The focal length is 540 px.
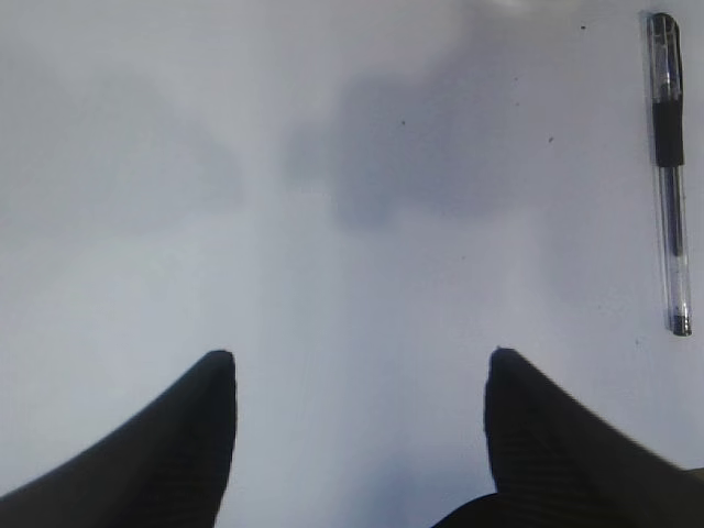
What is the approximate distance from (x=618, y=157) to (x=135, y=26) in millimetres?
220

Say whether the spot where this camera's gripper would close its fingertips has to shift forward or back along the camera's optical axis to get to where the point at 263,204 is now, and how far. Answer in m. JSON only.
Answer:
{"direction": "forward", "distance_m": 0.114}

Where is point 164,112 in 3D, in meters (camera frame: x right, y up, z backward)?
(-0.077, 0.055, -0.224)

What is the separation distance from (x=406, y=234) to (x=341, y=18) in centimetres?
9.7

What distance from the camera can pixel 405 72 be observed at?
0.24 m

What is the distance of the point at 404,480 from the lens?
0.26 m

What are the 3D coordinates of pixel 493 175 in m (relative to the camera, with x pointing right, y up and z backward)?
(0.065, 0.032, -0.248)

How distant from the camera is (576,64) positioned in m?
0.25

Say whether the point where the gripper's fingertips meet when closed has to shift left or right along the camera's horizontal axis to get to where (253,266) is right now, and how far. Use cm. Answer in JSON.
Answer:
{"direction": "left", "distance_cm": 4.5}

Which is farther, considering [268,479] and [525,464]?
[268,479]

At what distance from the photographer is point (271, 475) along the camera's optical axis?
0.25m

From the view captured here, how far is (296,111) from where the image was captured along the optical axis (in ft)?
0.76

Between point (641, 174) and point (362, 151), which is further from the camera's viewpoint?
point (641, 174)

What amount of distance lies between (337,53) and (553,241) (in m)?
0.13

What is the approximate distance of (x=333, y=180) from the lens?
0.779ft

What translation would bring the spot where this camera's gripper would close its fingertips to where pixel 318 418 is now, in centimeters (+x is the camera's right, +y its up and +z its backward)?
(-1.8, -4.8, -12.9)

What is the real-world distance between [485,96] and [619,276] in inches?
4.32

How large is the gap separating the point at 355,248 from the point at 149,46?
4.68 inches

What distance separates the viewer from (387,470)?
0.844 feet

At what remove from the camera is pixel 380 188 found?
0.24m

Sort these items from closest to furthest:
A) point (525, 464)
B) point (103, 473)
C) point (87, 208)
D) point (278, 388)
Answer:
point (103, 473) → point (525, 464) → point (87, 208) → point (278, 388)

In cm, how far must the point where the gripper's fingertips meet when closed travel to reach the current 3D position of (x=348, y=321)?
12.6

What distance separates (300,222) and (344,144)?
0.04 meters

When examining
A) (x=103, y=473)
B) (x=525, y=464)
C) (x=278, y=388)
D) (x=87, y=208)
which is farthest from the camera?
(x=278, y=388)

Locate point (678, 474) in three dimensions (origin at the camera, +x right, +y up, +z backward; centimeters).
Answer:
(4.4, -3.1, -7.3)

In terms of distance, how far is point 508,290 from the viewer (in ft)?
0.84

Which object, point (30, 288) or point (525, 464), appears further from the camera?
point (30, 288)
